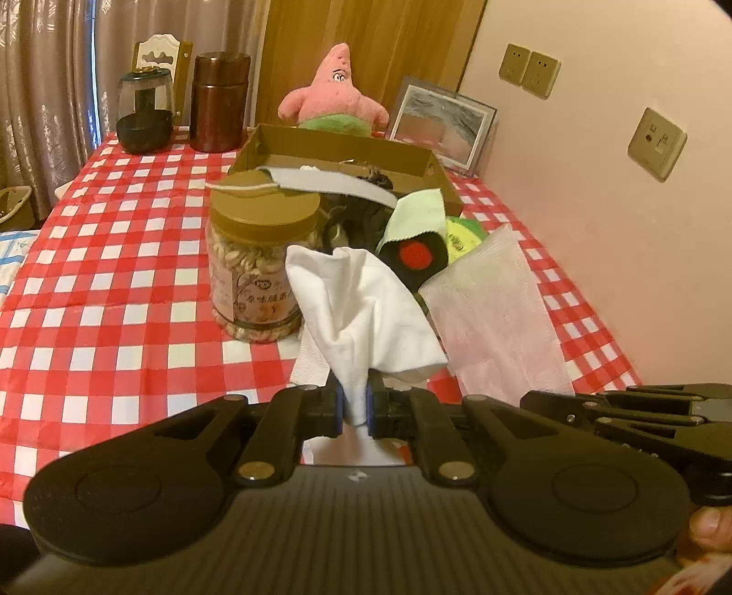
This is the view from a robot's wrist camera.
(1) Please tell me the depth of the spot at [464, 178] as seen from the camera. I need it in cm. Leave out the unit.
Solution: 71.0
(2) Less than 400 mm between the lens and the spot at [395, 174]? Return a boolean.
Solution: false
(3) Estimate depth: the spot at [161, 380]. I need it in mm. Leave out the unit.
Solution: 265
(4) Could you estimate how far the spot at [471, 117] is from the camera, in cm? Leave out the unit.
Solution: 64.7
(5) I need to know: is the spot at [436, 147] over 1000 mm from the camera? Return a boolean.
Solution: false
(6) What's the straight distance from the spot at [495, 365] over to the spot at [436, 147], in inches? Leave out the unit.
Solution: 24.3
